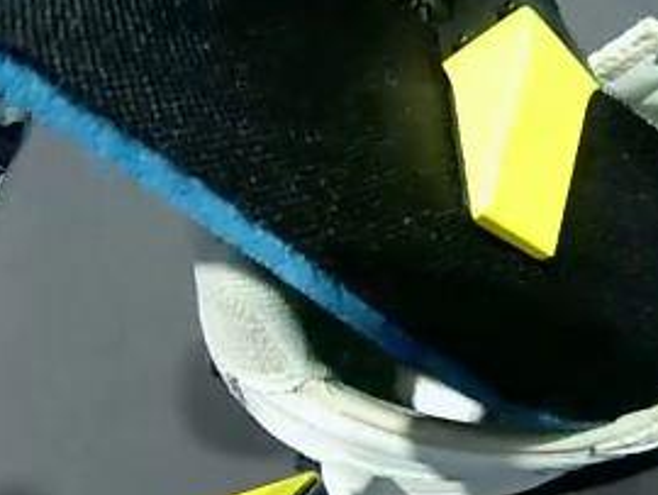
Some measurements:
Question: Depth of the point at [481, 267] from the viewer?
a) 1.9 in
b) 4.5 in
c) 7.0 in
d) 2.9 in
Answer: d

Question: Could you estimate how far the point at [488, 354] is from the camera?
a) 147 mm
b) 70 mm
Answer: b

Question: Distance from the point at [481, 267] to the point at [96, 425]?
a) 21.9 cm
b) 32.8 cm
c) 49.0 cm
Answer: a

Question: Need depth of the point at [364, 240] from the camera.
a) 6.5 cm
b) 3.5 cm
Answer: a

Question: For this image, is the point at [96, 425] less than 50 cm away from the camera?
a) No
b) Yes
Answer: b

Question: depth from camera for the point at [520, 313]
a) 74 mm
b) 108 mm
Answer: a

